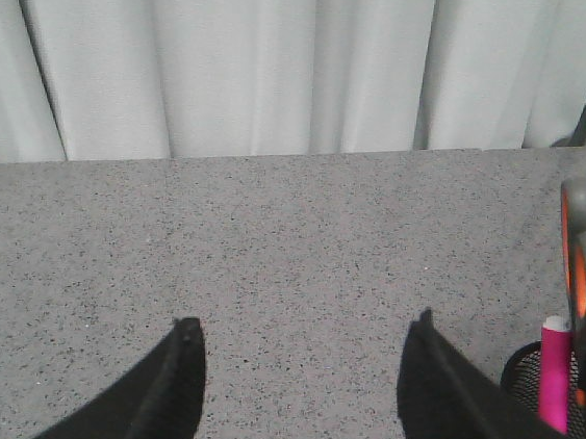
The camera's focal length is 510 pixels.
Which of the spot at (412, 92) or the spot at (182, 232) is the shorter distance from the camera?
The spot at (182, 232)

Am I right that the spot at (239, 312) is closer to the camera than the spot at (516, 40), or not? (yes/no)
Yes

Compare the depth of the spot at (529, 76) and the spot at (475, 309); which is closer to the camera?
The spot at (475, 309)

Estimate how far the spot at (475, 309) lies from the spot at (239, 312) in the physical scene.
199 millimeters

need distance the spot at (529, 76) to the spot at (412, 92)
137 millimeters

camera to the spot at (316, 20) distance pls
517 millimeters

